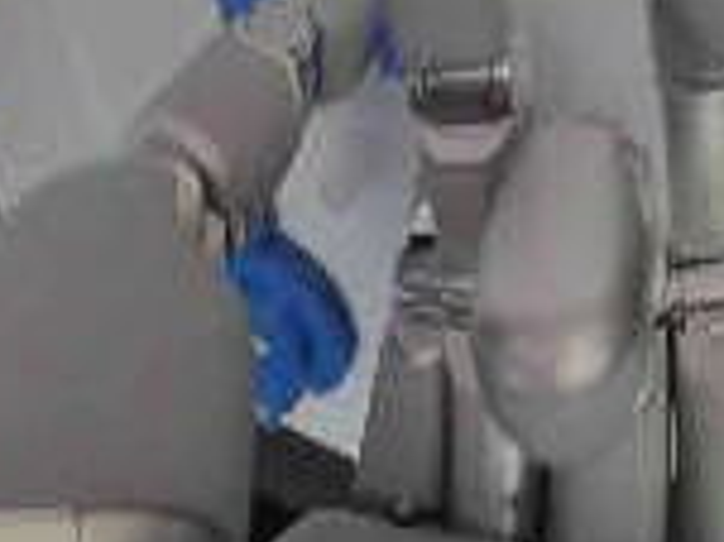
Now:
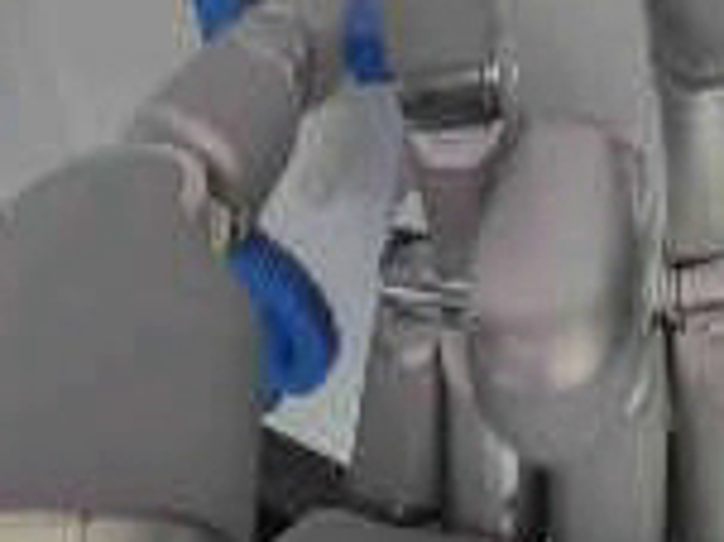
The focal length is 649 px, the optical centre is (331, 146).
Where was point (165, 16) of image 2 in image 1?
[186, 19]
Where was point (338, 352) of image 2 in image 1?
[356, 351]
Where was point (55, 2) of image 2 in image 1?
[75, 5]
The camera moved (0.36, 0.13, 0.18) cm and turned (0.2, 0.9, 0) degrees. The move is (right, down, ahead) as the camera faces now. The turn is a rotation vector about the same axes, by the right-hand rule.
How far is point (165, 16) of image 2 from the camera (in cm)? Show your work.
In image 1: (186, 19)
Lens distortion: too large to triangulate
Depth ≈ 18.8 cm
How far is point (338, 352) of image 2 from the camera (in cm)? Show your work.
In image 1: (356, 351)
Lens distortion: too large to triangulate
Depth ≈ 22.8 cm
